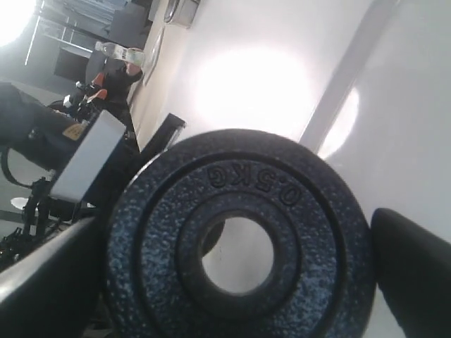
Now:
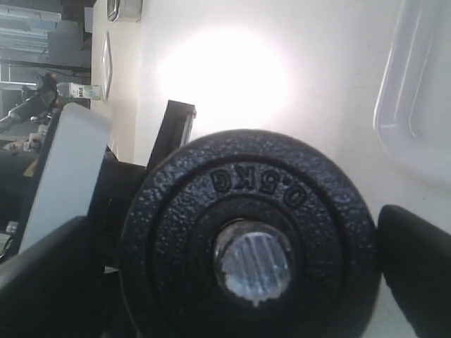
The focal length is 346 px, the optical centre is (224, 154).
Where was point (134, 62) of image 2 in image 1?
[175, 61]
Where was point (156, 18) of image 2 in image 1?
[200, 32]
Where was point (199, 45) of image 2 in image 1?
[221, 66]
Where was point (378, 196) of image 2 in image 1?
hidden
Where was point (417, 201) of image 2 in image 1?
hidden
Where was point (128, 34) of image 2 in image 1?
[178, 36]
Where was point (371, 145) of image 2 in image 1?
hidden
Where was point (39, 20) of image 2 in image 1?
out of view
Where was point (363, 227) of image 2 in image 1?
on the gripper
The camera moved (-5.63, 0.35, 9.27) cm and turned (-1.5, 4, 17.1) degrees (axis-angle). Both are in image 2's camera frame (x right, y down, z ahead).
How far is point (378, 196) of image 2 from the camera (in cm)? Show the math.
Same point in image 1: hidden, so can't triangulate
Depth: about 22.1 cm
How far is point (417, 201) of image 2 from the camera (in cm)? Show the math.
Same point in image 1: hidden, so can't triangulate
Depth: about 19.9 cm
